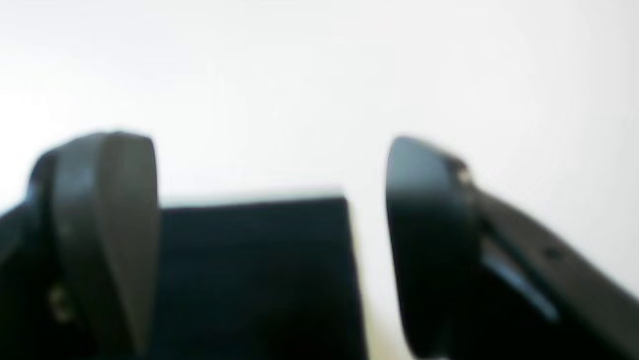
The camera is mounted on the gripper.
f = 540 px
The surface at (420, 24) is at a depth of 19cm.
In this image, the depth of the surface at (179, 308) is roughly 15cm.
The camera sees the surface at (67, 129) at a depth of 17cm.
From the viewpoint of this photo, the surface at (637, 291) is 16cm away.
